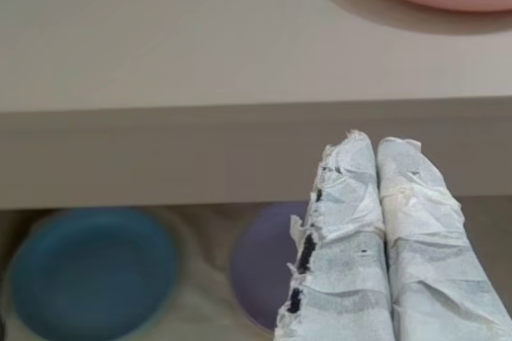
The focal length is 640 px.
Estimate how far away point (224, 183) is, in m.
0.417
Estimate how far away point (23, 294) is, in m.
0.729
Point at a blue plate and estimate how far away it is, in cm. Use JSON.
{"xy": [93, 275], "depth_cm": 76.2}
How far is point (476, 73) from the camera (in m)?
0.378
